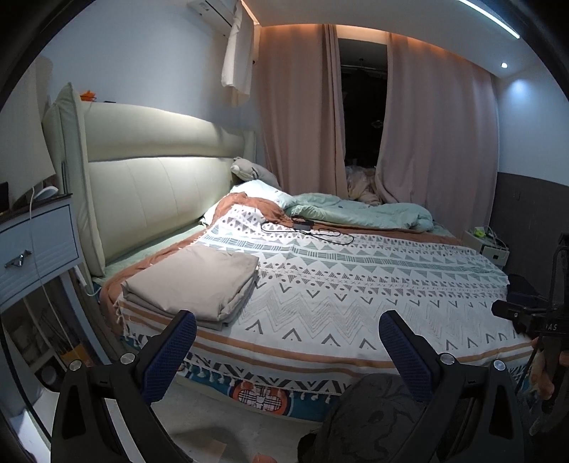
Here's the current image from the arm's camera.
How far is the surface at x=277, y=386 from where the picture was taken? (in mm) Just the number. 415
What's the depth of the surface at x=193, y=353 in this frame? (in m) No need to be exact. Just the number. 0.44
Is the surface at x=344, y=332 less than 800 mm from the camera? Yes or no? yes
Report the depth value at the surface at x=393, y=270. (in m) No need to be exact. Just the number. 0.76
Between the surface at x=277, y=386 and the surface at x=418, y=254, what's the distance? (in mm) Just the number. 900
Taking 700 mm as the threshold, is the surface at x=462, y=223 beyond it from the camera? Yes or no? yes
